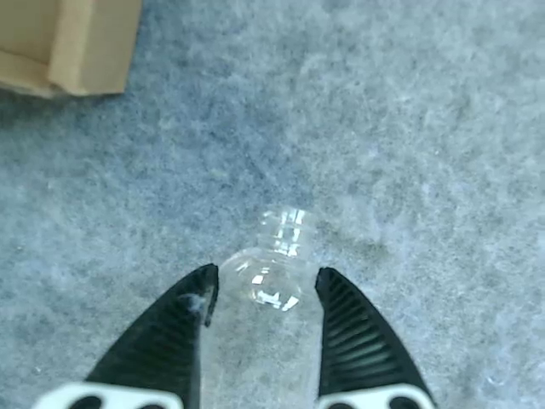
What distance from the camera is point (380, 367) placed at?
0.084m

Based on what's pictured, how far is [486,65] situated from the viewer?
126 mm

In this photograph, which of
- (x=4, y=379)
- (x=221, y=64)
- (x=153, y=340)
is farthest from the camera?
(x=4, y=379)

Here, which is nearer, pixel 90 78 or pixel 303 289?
pixel 90 78

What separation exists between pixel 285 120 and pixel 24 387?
5.75 inches

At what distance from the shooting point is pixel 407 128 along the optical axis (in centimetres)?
13.0

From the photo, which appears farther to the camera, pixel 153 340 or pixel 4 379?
pixel 4 379

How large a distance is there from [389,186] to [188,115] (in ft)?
0.237

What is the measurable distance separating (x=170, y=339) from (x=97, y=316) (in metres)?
0.070

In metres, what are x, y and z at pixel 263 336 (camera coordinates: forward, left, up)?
(0.151, 0.008, -0.051)

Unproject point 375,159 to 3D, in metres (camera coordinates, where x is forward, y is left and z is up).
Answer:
(0.132, -0.032, 0.016)

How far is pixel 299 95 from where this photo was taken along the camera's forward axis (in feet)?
0.408

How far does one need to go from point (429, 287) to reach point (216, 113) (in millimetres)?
102

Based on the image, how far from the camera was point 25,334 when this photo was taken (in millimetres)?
144

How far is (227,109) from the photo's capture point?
0.124 metres

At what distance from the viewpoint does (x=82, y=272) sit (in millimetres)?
138

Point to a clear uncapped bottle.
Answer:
(277, 247)

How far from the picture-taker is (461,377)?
0.162 m
